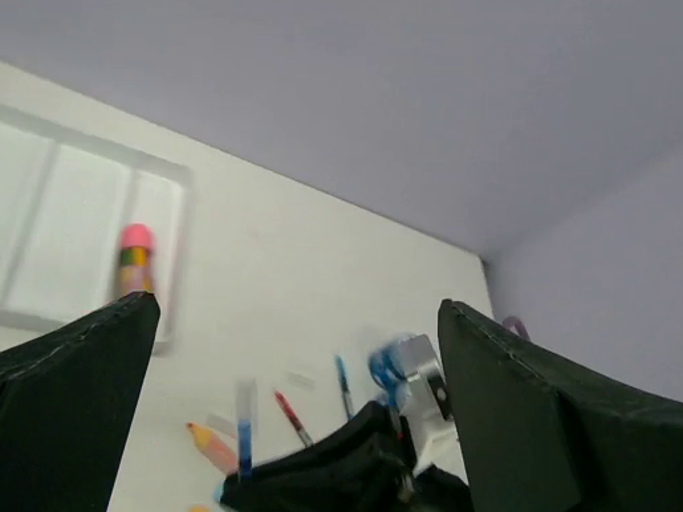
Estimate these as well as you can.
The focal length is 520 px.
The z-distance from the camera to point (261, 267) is 764 mm.
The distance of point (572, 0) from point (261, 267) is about 532 mm.
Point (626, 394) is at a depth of 83 mm.
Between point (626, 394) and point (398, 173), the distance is 831 mm.
